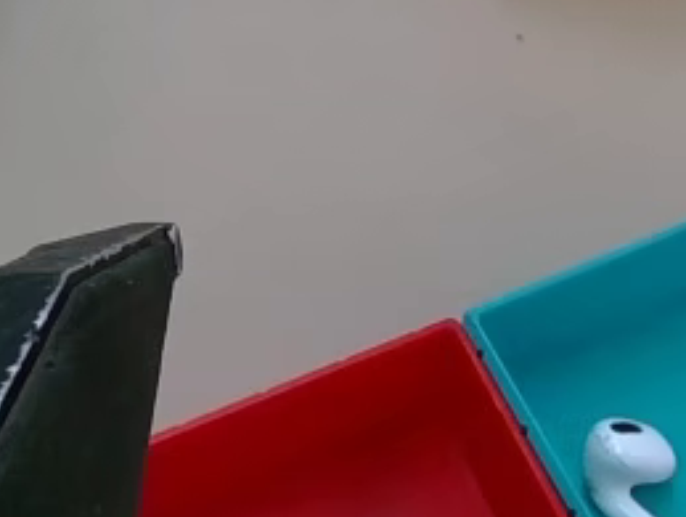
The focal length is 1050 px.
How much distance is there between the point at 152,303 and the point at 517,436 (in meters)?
0.091

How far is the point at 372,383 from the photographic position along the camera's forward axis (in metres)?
0.185

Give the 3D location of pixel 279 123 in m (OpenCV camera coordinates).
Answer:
(-0.015, -0.033, 0.257)

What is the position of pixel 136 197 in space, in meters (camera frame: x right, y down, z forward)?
(-0.047, -0.014, 0.242)

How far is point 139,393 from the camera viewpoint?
9.1 centimetres

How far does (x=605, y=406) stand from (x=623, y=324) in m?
0.020

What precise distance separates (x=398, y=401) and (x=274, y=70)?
0.351 ft

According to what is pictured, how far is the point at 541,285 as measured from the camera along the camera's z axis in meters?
0.192

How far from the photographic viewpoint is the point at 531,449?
0.170m

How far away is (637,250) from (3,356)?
0.148 meters

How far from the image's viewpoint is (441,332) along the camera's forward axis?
0.180 m

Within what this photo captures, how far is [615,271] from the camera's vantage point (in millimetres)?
199

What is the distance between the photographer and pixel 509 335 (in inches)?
7.77

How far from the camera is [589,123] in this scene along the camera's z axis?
259mm

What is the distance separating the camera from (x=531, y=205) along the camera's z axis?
24.3 centimetres

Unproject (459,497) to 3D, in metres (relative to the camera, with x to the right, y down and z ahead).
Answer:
(0.022, 0.044, 0.195)
